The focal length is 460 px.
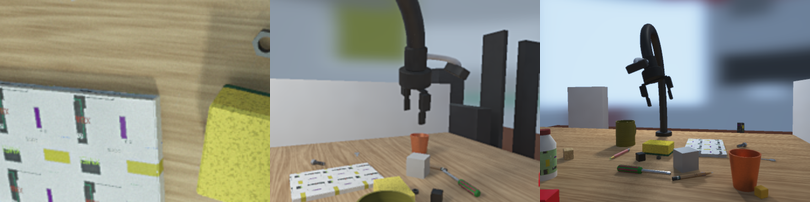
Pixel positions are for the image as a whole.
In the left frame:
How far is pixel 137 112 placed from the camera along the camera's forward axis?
341 millimetres

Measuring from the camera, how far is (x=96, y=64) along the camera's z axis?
353mm

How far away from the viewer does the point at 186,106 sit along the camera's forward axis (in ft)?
1.101

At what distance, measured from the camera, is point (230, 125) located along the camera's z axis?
283mm

